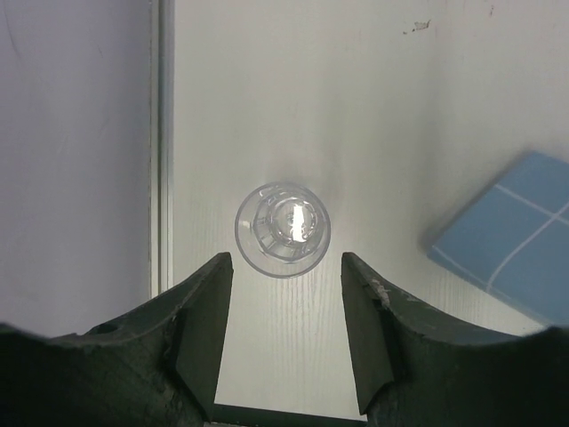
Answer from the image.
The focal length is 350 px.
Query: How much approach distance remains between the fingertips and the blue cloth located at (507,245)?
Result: Something like 11.9 centimeters.
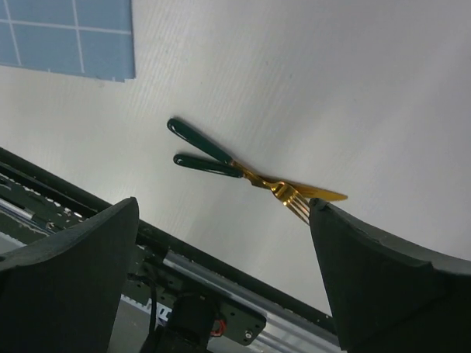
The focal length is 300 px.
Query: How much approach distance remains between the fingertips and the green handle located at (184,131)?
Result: Something like 15.7 centimeters.
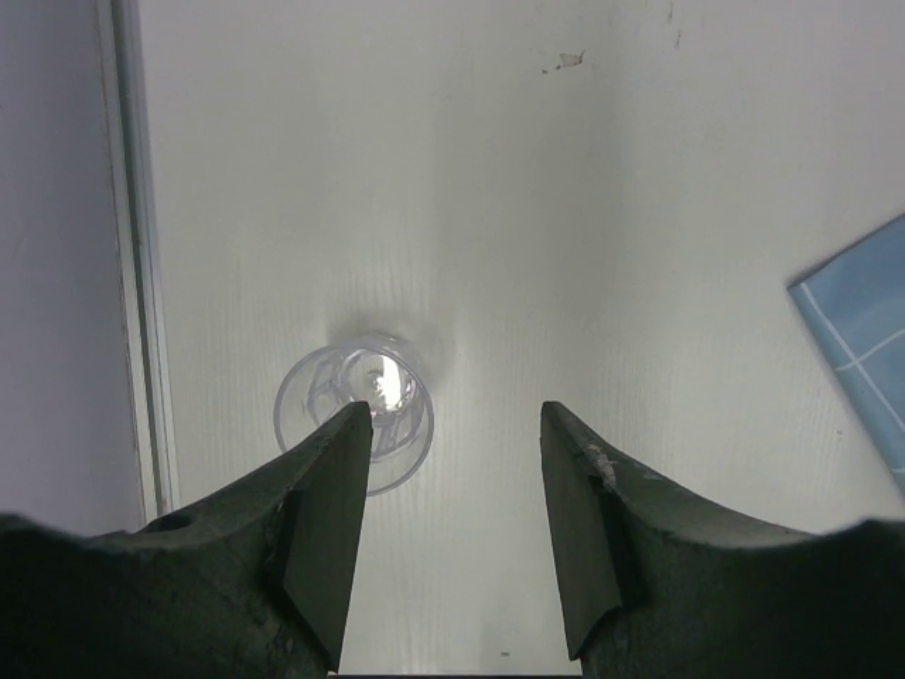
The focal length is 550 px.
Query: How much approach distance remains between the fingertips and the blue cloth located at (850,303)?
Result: Something like 16.6 centimeters.
